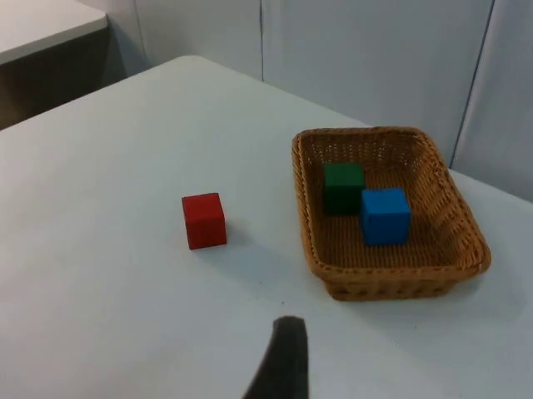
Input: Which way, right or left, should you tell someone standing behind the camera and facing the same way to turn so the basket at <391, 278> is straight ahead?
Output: right
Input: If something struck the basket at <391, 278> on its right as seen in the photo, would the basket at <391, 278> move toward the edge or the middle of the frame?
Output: the middle
